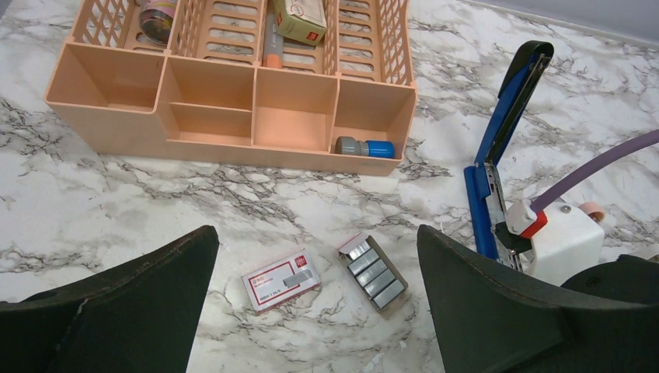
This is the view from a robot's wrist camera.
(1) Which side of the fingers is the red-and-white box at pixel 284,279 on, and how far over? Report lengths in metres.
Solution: left by 0.038 m
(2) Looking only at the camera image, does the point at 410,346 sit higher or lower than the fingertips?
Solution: lower
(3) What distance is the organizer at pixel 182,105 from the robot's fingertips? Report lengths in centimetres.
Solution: 24.0 cm
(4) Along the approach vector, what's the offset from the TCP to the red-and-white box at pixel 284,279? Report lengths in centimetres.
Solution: 6.2 cm
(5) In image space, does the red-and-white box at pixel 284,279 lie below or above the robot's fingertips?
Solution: below
